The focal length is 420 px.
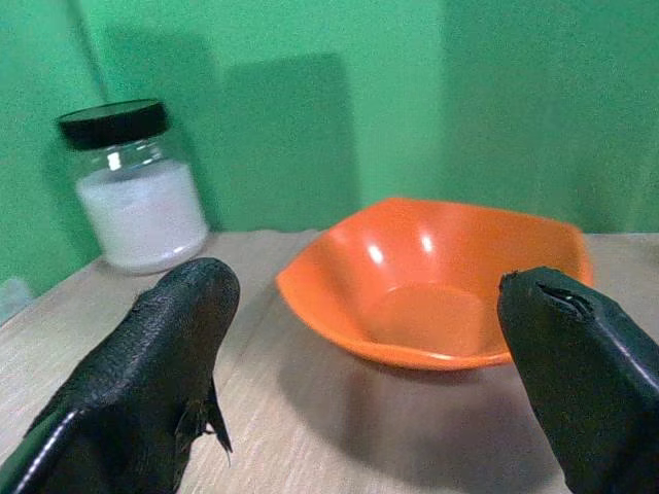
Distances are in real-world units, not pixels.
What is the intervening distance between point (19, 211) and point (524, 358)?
433 mm

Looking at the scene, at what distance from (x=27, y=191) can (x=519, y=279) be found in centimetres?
43.1

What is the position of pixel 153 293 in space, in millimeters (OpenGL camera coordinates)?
(-33, -9, -76)

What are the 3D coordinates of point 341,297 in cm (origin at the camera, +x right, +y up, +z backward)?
(0.6, -3.7, -29.8)

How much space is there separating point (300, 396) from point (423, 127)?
253 mm

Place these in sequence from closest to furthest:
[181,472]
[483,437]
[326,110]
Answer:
1. [181,472]
2. [483,437]
3. [326,110]

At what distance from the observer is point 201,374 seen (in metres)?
0.080

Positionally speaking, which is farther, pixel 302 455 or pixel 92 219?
pixel 92 219

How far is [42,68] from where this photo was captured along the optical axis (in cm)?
38.8

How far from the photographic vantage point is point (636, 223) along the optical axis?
0.372 metres

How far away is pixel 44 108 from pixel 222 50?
17.5cm

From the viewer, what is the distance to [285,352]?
0.299m

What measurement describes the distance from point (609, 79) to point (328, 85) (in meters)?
0.226

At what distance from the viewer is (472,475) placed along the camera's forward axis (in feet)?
0.679

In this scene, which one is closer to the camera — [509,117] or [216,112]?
[509,117]

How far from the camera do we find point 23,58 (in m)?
0.374

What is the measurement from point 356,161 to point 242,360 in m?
0.216

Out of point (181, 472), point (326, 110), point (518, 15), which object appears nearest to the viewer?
point (181, 472)

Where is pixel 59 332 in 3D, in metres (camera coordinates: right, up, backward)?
(-0.227, -0.072, -0.347)

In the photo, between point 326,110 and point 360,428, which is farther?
point 326,110

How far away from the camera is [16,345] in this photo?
0.337 m

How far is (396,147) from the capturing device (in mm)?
392

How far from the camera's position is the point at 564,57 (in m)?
0.323
